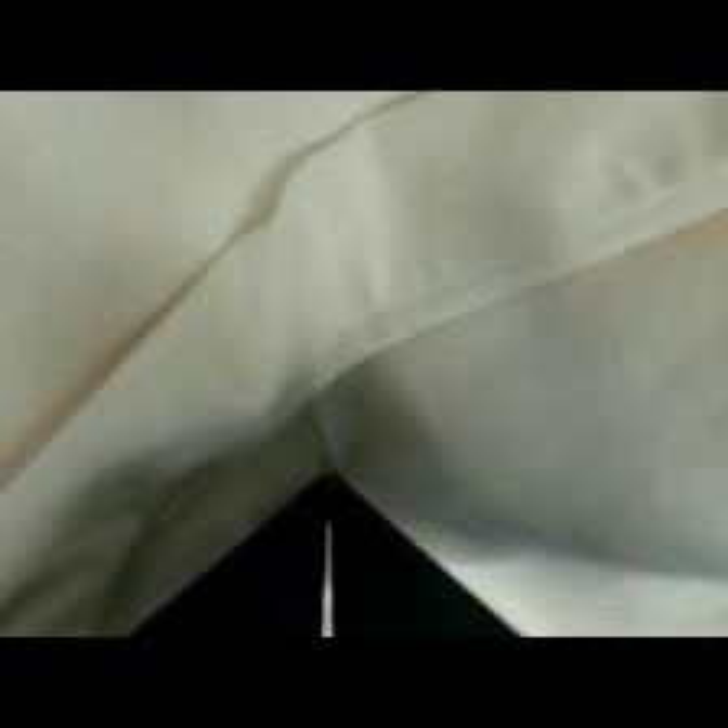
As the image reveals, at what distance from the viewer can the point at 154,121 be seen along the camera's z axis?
0.425ft

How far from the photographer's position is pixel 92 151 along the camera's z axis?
128mm

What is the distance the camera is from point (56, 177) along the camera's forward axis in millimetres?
127

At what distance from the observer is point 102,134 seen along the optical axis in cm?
12.8

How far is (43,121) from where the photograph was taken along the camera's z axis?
12.4cm

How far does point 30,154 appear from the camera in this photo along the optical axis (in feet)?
0.409

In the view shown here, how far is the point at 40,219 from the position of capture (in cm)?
12.8

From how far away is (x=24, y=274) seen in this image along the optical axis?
0.129 metres

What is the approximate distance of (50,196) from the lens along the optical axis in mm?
127
